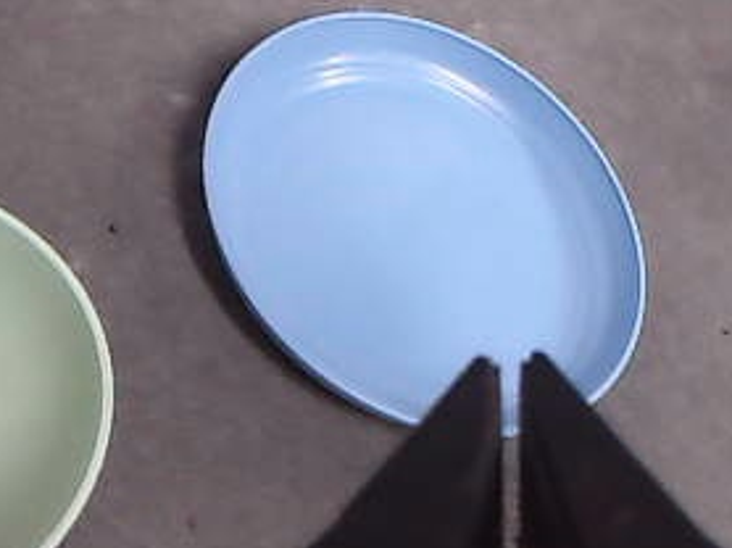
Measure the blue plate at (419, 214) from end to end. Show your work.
Actual size ~ 19.7 cm
Opposite edges: (252, 54), (596, 399)
Size in the image = sqrt((596 - 252)**2 + (399 - 54)**2) = 487 px
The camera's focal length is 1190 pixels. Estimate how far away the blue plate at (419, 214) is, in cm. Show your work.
Depth = focal length * actual size / size in the image = 1190 * 19.7 / 487 = 48.1 cm
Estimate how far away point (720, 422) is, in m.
0.533
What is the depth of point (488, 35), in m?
0.613
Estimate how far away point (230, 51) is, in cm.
51.6
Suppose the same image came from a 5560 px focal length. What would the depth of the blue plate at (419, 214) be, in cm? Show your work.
Depth = focal length * actual size / size in the image = 5560 * 19.7 / 487 = 224.9 cm
